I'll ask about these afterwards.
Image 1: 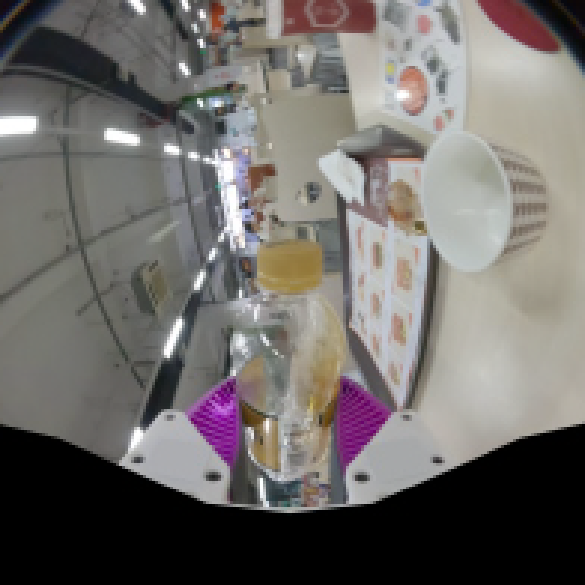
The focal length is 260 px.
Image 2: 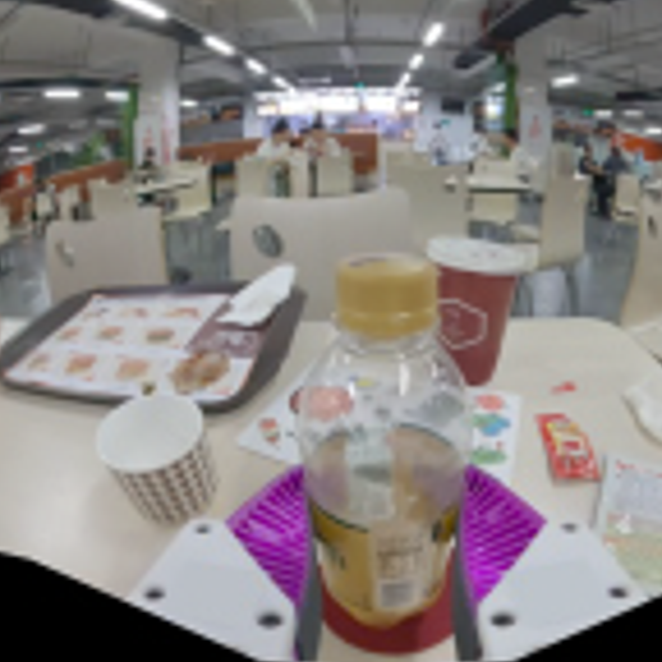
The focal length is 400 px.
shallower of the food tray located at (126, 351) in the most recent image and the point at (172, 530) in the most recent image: point at (172, 530) in the most recent image
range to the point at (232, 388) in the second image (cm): 37
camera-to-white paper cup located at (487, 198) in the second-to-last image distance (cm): 10
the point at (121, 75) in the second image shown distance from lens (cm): 541
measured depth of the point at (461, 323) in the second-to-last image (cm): 21
